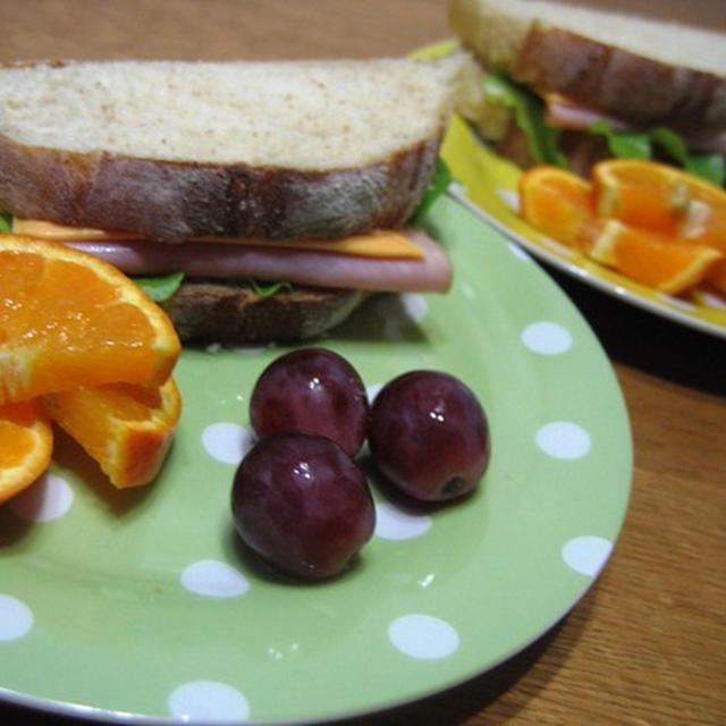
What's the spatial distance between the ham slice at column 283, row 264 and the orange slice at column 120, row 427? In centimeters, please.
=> 7 cm
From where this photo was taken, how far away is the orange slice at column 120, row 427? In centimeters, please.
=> 25 cm
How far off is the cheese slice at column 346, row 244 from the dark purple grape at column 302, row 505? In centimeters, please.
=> 8 cm
